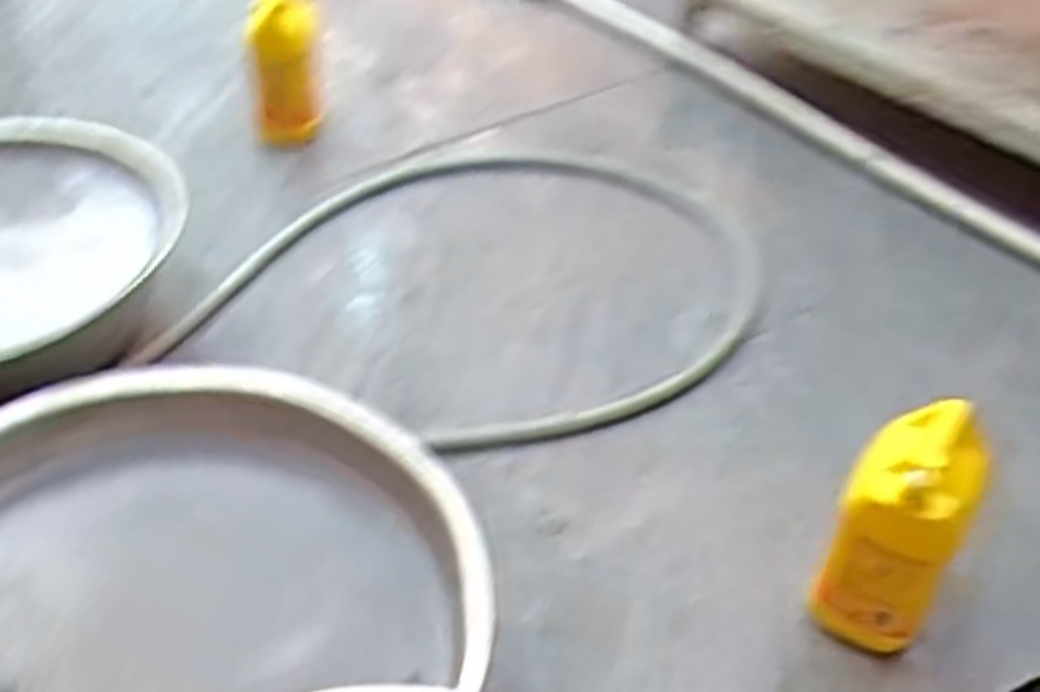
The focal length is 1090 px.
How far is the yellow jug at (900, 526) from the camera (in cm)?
130.1
